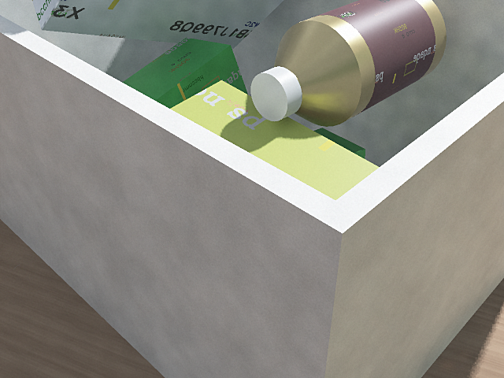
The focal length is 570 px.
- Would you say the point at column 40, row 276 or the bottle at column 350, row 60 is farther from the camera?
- The point at column 40, row 276
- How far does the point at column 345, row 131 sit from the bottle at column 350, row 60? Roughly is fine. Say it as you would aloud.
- Nine inches
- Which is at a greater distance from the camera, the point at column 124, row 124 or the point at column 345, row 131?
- The point at column 345, row 131
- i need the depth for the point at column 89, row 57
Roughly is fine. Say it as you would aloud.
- Twenty-one inches
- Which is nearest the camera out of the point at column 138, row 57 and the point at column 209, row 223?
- The point at column 209, row 223
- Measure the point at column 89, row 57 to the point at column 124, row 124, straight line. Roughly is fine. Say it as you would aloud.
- Twelve inches
